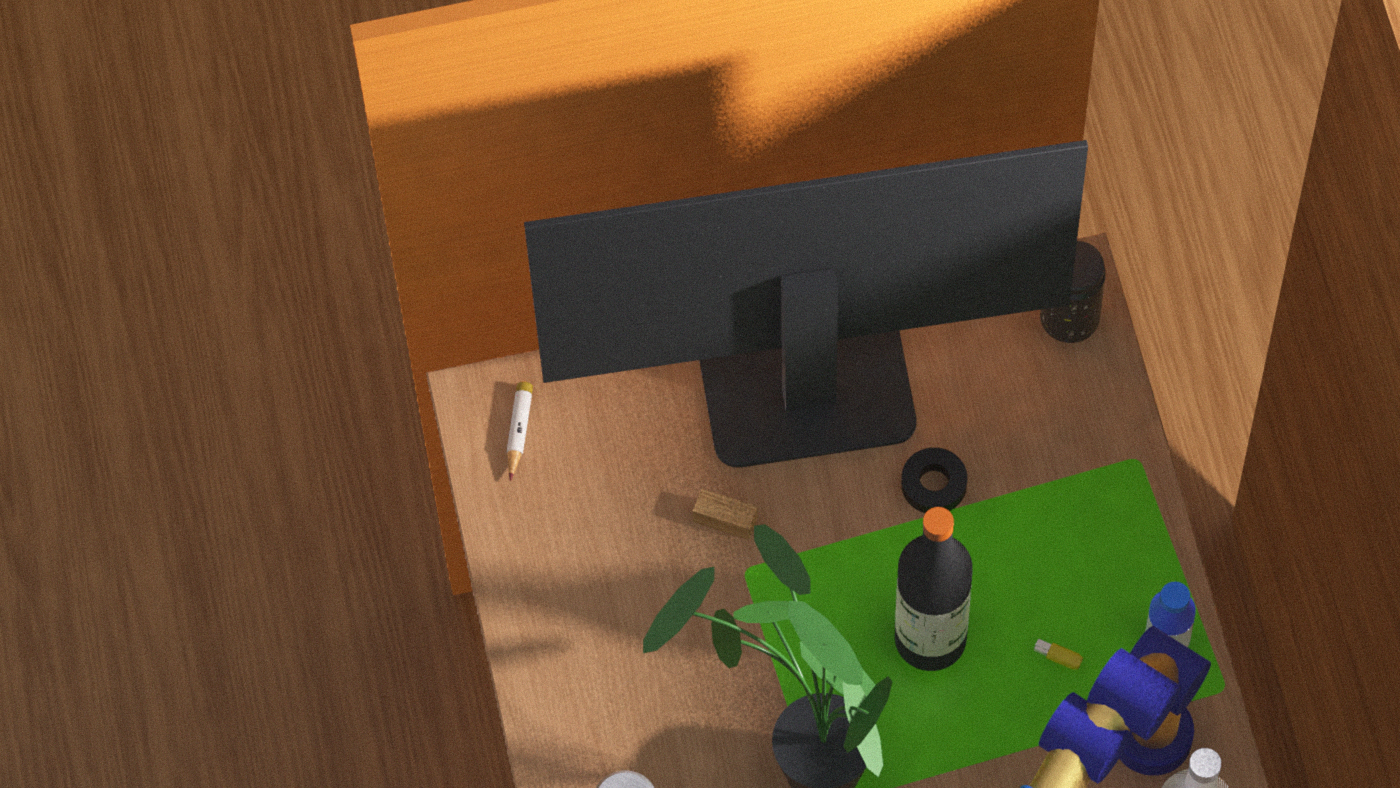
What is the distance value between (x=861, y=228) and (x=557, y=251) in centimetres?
31.2

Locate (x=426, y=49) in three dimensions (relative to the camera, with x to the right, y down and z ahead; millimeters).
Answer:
(-276, -348, 4514)

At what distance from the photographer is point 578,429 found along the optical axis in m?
4.82

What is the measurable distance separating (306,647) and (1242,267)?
4.373ft

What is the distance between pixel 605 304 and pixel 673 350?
0.14 meters

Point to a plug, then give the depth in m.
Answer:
(1059, 654), 4.683 m

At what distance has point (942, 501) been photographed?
4754mm

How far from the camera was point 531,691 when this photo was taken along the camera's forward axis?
4.69 meters

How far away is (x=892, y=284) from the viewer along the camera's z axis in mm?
4642

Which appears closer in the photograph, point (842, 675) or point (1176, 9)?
point (842, 675)

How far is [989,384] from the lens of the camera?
190.36 inches

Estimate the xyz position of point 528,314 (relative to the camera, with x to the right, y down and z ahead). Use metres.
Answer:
(-0.195, -0.090, 5.082)

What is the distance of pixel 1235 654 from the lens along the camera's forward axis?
223.53 inches

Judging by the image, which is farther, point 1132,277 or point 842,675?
point 1132,277

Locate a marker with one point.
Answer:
[518, 425]

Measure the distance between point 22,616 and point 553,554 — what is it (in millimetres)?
1215

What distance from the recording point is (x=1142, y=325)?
5.88 meters

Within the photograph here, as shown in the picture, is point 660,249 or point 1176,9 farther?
point 1176,9

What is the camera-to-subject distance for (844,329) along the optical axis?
15.483 feet
